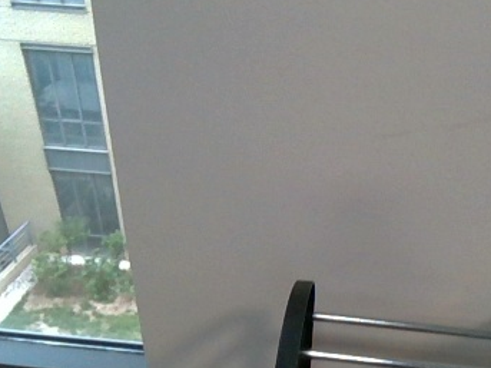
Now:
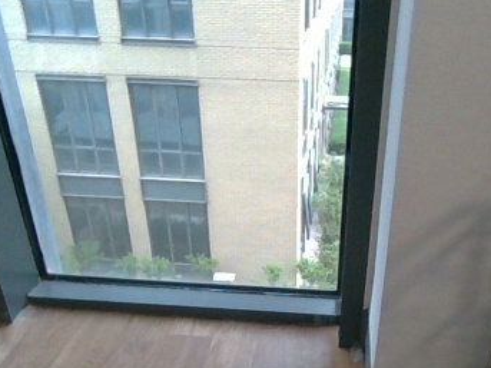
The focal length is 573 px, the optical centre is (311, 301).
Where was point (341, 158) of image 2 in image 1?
hidden
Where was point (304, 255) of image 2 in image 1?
hidden
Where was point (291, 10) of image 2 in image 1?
hidden
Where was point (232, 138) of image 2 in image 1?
hidden
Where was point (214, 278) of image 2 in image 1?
hidden
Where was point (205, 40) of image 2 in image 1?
hidden
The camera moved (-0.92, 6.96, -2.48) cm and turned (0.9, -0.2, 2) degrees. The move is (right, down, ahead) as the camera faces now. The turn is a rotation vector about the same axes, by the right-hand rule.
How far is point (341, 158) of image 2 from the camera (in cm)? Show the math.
Match in image 1: hidden, so can't triangulate
Depth by eye ≈ 118.6 cm
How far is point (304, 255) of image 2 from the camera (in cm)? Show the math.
Match in image 1: hidden, so can't triangulate
Depth by eye ≈ 130.1 cm
